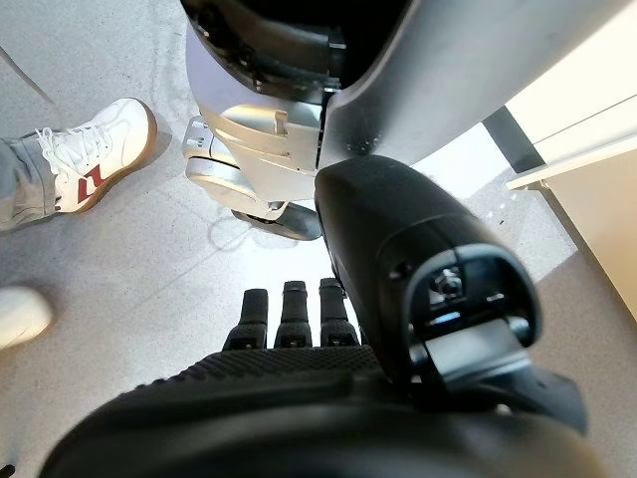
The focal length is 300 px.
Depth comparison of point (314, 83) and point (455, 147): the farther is point (455, 147).
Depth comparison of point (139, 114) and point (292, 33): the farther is point (139, 114).
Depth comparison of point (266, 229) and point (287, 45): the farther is point (266, 229).
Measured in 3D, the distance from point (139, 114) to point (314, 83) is 661 mm.
